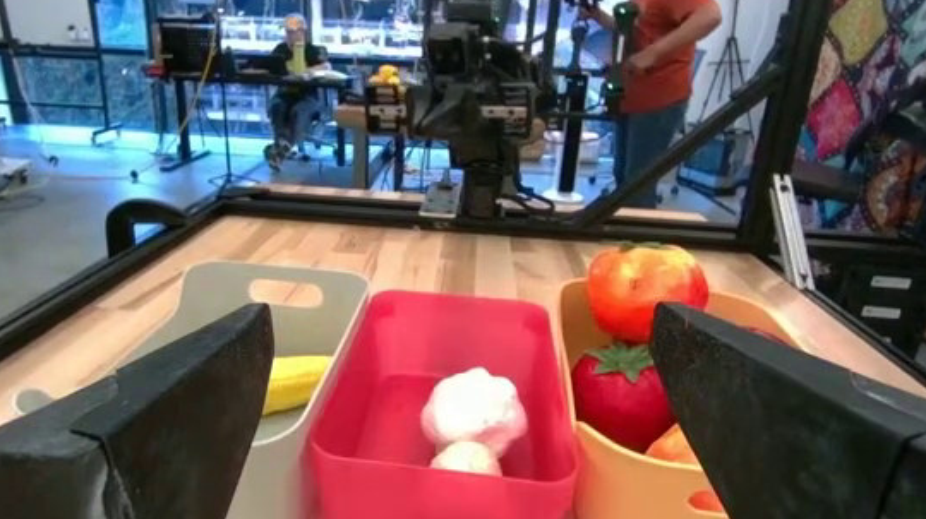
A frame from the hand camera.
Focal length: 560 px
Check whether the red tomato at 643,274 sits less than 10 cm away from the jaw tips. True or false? false
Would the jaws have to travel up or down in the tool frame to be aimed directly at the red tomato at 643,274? down
